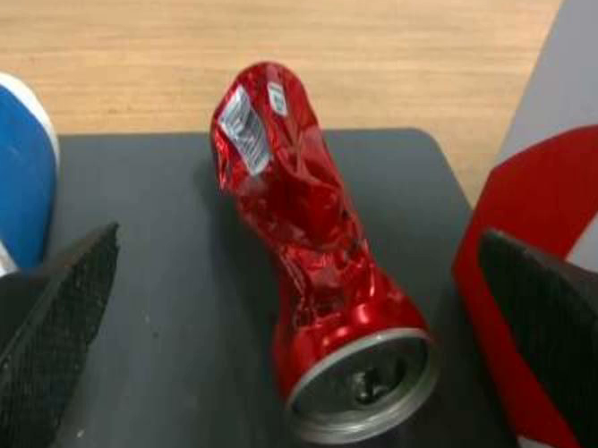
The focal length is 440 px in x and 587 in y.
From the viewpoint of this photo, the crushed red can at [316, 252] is 159 mm away.
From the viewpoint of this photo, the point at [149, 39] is 354 mm away.
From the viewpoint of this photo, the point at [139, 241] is 219 mm away.
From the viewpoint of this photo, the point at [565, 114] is 149 mm away.
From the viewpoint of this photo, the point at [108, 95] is 299 mm away.
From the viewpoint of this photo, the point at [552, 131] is 155 mm away.
